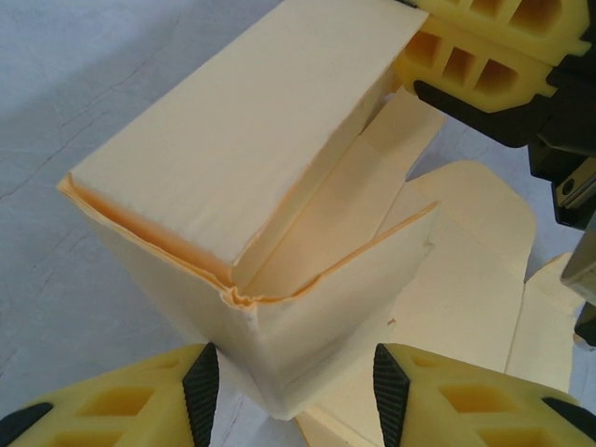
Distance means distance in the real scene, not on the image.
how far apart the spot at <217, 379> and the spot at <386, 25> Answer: Approx. 10.2 centimetres
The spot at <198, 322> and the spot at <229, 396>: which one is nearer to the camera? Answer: The spot at <198, 322>
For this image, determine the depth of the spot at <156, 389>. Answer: Approx. 6.6 centimetres
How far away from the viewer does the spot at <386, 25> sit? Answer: Approx. 9.7 centimetres
